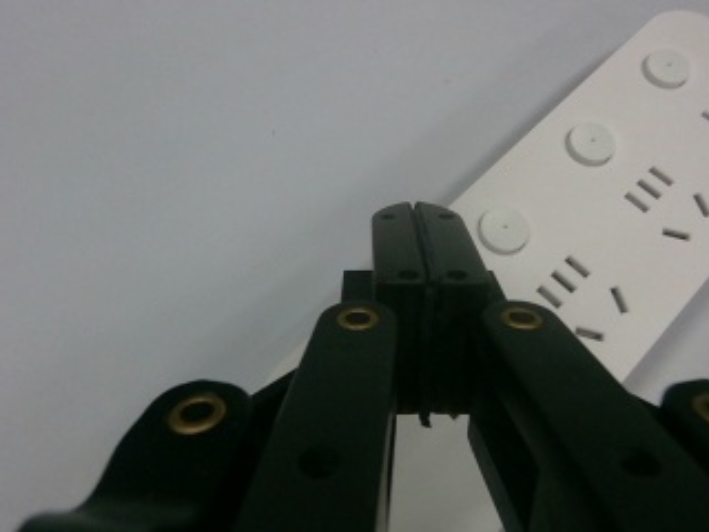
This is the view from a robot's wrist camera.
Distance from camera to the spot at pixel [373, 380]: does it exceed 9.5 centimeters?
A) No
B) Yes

A) No

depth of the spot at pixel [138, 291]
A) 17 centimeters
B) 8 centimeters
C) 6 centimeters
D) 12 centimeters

A) 17 centimeters

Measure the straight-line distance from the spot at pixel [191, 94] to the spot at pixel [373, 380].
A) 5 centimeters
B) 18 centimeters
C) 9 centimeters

B) 18 centimeters

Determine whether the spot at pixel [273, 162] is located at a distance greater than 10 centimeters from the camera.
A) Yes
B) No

A) Yes

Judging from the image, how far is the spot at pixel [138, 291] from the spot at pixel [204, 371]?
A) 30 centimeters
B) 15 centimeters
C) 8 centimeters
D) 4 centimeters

D) 4 centimeters

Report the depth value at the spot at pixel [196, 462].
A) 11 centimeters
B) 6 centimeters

B) 6 centimeters

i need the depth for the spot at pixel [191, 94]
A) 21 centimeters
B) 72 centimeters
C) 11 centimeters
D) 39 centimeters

A) 21 centimeters

